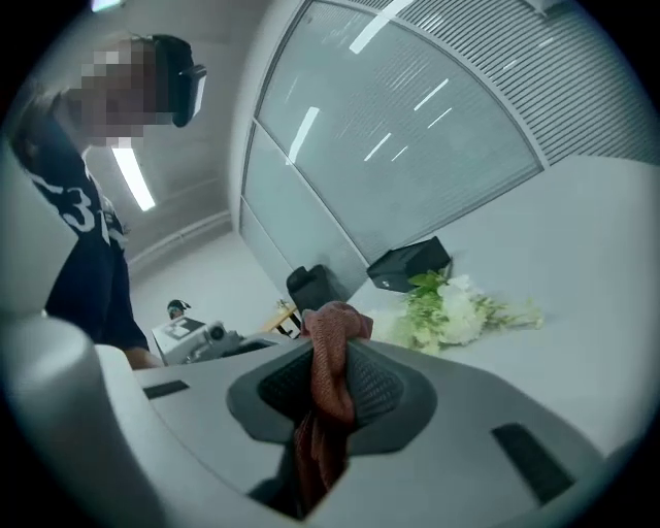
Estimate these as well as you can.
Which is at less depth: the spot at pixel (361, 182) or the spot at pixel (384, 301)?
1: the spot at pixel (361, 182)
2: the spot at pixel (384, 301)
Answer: 2
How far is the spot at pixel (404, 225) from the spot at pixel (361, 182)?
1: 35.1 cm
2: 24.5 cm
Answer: 1
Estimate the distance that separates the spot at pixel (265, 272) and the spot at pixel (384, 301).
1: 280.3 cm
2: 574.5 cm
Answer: 1
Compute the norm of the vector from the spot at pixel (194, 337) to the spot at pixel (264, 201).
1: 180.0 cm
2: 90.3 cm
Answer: 1
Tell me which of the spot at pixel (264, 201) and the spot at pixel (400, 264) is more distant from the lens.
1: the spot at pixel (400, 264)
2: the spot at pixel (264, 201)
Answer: 2
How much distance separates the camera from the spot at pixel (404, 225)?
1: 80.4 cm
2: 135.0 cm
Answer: 1
